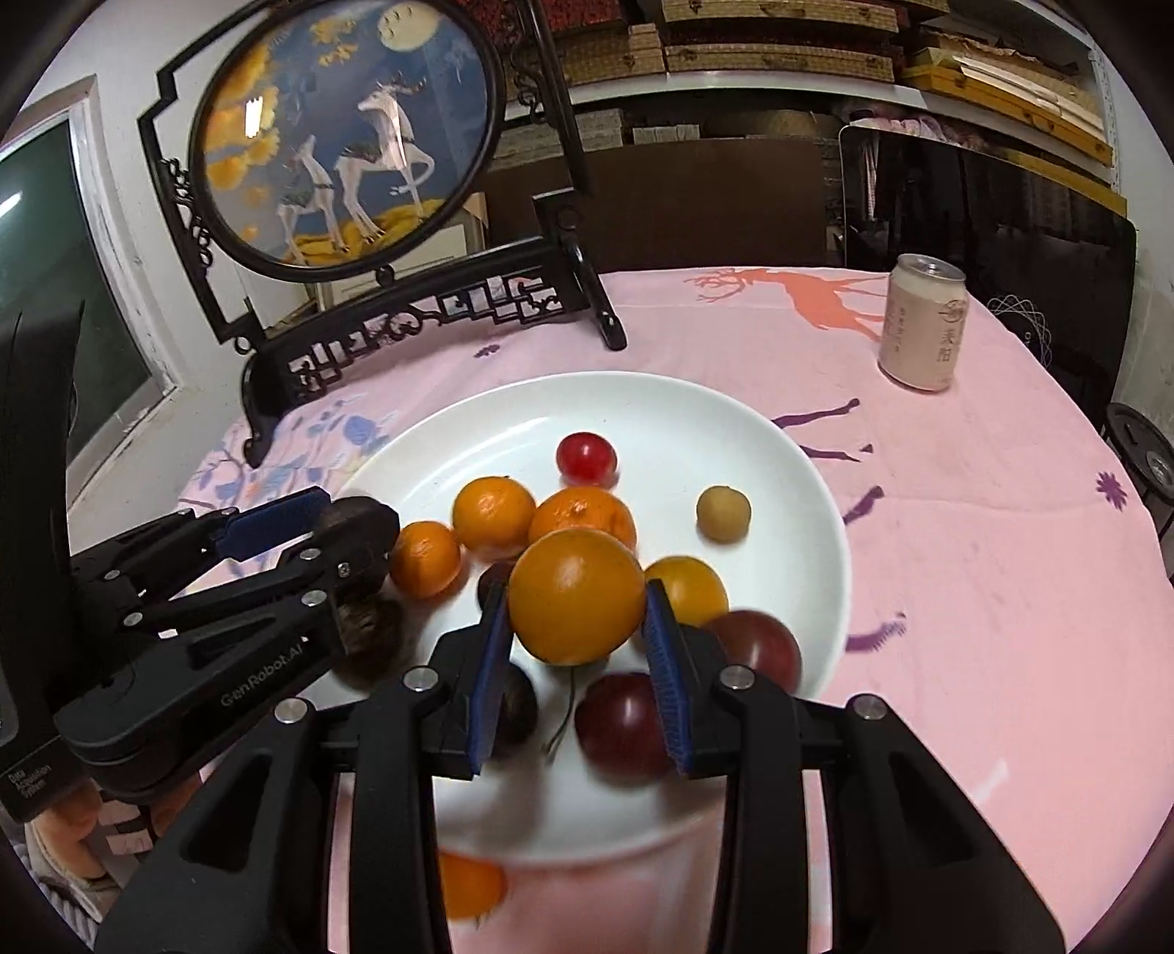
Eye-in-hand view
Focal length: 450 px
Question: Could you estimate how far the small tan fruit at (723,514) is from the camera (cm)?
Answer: Approximately 18.9 cm

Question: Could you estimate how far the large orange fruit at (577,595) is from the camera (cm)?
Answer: Approximately 10.5 cm

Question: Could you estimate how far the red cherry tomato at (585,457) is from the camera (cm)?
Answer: Approximately 22.5 cm

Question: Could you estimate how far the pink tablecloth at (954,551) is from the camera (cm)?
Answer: Approximately 16.4 cm

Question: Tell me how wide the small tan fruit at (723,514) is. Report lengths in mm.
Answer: Approximately 25 mm

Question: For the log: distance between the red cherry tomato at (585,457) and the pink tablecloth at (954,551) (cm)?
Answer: Approximately 19.7 cm

